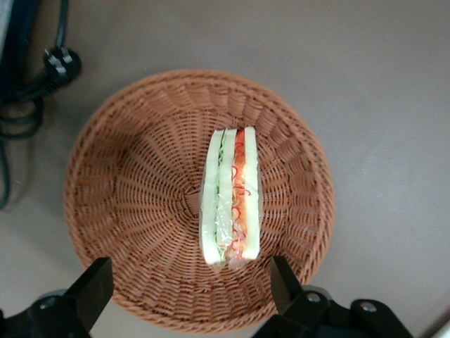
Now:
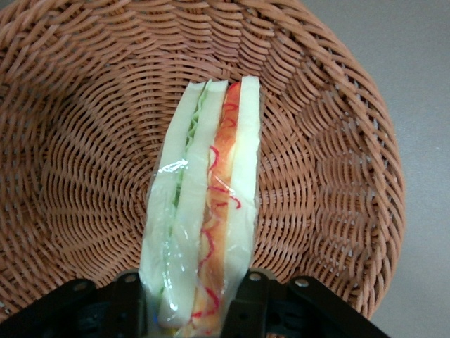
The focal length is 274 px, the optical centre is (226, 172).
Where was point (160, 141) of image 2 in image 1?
[195, 162]
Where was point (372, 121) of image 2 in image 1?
[315, 155]
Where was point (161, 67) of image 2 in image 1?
[196, 118]
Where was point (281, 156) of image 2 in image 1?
[267, 173]
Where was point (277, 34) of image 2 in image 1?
[264, 108]
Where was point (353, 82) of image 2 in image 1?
[304, 134]
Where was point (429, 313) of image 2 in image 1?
[363, 276]
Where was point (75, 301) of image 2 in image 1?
on the gripper
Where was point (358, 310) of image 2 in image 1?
[310, 263]
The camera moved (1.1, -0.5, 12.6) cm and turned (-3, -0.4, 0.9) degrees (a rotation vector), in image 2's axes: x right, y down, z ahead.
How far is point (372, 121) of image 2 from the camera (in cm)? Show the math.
Same point in image 1: (315, 155)
Lens distortion: small
Corrected for the turn = (315, 155) rotated by (3, 0.4, -0.9) degrees = (317, 139)
Disparity in x = 317 − 372 = -55 px
Pixels from centre = 317 − 226 = 91 px
Depth = (focal length × move right − pixels from centre × move ahead) ÷ disparity = (274 × 1.1 − 91 × 12.6) ÷ (-55) = (301.4 − 1146.6) ÷ (-55) = -845.2 ÷ (-55) = 15.4 cm
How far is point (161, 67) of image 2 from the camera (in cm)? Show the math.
Same point in image 1: (196, 118)
Lens distortion: small
Corrected for the turn = (196, 118) rotated by (3, 0.4, -0.9) degrees = (197, 103)
Disparity in x = 197 − 161 = 36 px
Pixels from centre = 197 − 226 = -29 px
Depth = (focal length × move right − pixels from centre × move ahead) ÷ disparity = (274 × 1.1 − (-29) × 12.6) ÷ 36 = (301.4 − (-365.4)) ÷ 36 = 666.8 ÷ 36 = 18.5 cm
